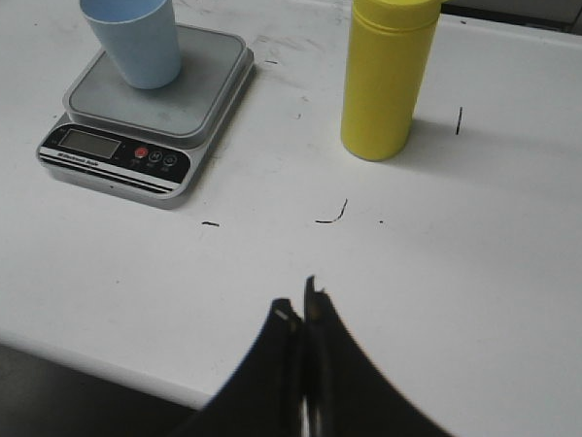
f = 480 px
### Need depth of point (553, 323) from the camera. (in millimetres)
367 millimetres

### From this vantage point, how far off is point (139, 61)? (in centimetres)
41.2 centimetres

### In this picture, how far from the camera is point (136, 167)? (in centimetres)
42.5 centimetres

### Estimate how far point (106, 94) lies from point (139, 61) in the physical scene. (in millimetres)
61 millimetres

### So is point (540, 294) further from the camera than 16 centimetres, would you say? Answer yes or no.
yes

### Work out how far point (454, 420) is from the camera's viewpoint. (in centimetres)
33.3 centimetres

